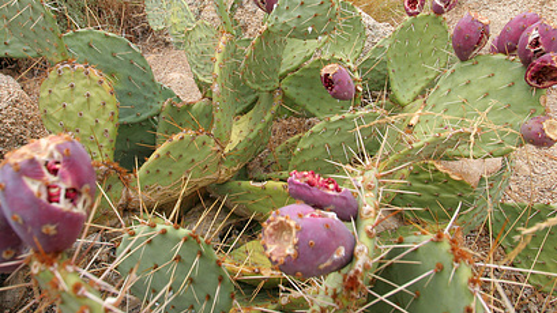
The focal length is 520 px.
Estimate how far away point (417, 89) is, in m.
0.709
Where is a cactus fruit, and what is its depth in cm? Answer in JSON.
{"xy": [48, 192], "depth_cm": 24.2}
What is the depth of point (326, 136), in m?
0.592
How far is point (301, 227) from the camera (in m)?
0.302
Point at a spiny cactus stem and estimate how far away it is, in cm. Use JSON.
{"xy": [362, 257], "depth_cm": 31.0}
